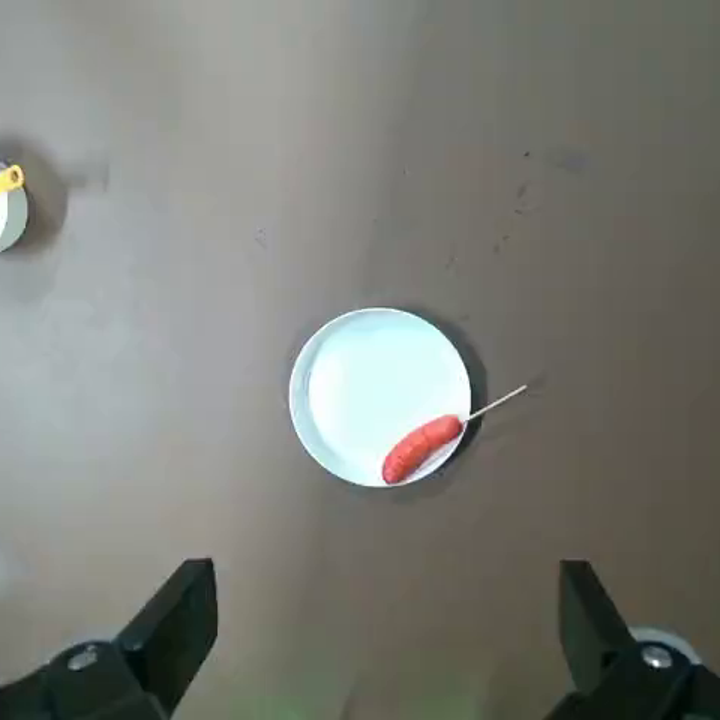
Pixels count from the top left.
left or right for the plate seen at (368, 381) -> left
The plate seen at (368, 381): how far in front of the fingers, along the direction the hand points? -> 17.3 inches
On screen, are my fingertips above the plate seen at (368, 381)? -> no
